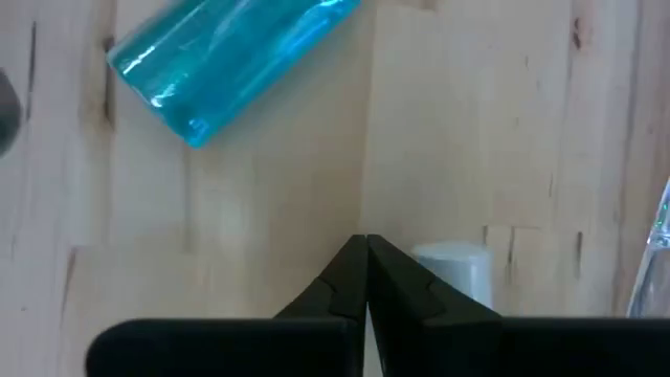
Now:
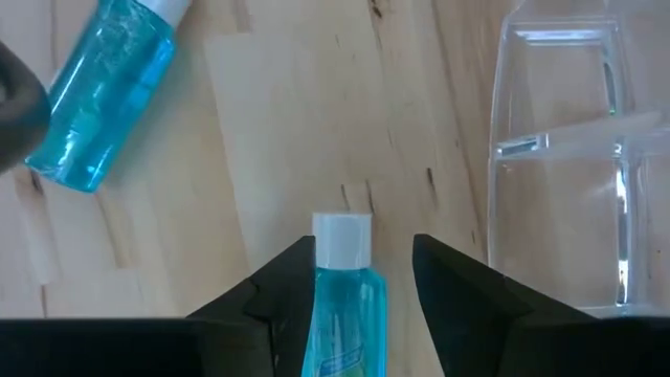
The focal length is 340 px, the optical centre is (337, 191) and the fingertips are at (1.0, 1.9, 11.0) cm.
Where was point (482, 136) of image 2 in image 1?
[644, 214]
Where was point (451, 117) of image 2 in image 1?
[617, 182]
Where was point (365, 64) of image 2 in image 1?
[548, 95]
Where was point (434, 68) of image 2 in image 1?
[618, 122]
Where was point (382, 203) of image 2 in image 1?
[521, 257]
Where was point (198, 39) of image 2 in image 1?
[372, 2]
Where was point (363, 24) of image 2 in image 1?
[559, 51]
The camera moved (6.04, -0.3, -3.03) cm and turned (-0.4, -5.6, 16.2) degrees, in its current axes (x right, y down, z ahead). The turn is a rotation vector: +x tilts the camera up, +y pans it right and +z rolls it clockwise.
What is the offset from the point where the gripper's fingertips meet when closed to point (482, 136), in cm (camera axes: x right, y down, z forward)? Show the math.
In image 1: (644, 214)
Lens distortion: small
Without the rotation = (644, 214) rotated by (0.4, 5.6, -16.2) degrees = (703, 113)
Parallax in x = 703 − 482 = 221 px
Pixels from centre = 703 − 337 = 366 px
Depth = (focal length × move right − pixels from centre × move ahead) ÷ parallax = (340 × 6.04 − 366 × (-3.03)) ÷ 221 = (2053.6 − (-1108.98)) ÷ 221 = 3162.58 ÷ 221 = 14.3 cm
Right of the camera = (x − centre x) × depth ÷ focal length = (482 − 337) × 14.3 ÷ 340 = 6.1 cm
Down from the camera = (y − centre y) × depth ÷ focal length = (136 − 191) × 14.3 ÷ 340 = -2.3 cm
From the fingertips = (right, down, depth) − fingertips = (6.1, -2.3, 14.3) − (1.0, 1.9, 11.0) = (5.1, -4.2, 3.3) cm
Between the fingers? no
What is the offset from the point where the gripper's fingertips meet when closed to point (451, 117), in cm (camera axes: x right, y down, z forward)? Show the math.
In image 1: (617, 182)
Lens distortion: small
Without the rotation = (617, 182) rotated by (0.4, 5.6, -16.2) degrees = (662, 89)
Parallax in x = 662 − 451 = 211 px
Pixels from centre = 662 − 337 = 325 px
Depth = (focal length × move right − pixels from centre × move ahead) ÷ parallax = (340 × 6.04 − 325 × (-3.03)) ÷ 211 = (2053.6 − (-984.75)) ÷ 211 = 3038.35 ÷ 211 = 14.4 cm
Right of the camera = (x − centre x) × depth ÷ focal length = (451 − 337) × 14.4 ÷ 340 = 4.8 cm
Down from the camera = (y − centre y) × depth ÷ focal length = (117 − 191) × 14.4 ÷ 340 = -3.1 cm
From the fingertips = (right, down, depth) − fingertips = (4.8, -3.1, 14.4) − (1.0, 1.9, 11.0) = (3.8, -5.0, 3.4) cm
Between the fingers? no
